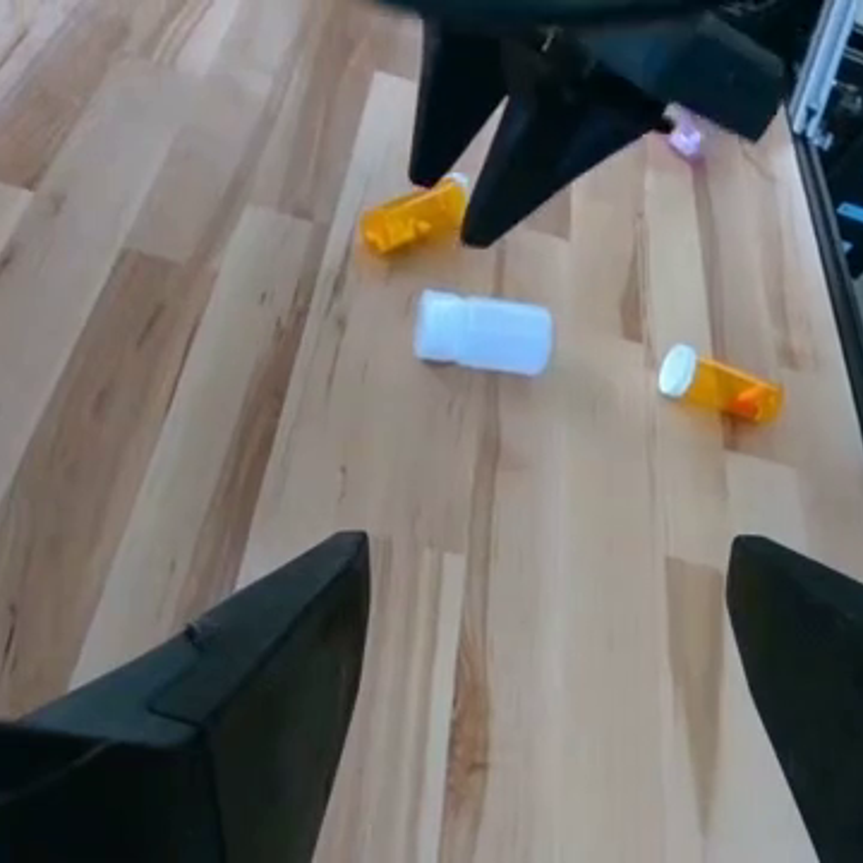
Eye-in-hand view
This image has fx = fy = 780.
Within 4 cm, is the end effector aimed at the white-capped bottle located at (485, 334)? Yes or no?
yes

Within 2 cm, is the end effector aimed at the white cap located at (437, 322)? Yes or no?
no

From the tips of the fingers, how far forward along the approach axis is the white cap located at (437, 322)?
About 10.3 in, forward only.

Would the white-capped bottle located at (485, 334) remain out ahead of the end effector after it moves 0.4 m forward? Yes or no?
no

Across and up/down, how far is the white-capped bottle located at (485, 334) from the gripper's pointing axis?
Move 0.6 in to the left and 0.9 in down.

